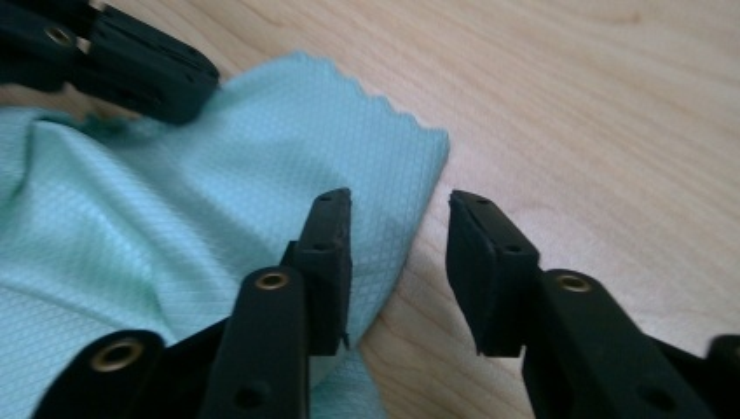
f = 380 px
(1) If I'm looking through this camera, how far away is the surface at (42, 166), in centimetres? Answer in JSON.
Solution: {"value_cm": 11.8}
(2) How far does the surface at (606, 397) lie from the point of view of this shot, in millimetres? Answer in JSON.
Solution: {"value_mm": 46}
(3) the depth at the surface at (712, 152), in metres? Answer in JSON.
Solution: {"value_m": 0.132}
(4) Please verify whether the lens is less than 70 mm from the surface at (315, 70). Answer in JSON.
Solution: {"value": false}
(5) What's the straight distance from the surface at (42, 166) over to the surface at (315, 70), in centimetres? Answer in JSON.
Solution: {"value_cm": 9.6}
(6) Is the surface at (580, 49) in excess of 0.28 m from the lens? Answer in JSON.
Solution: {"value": false}
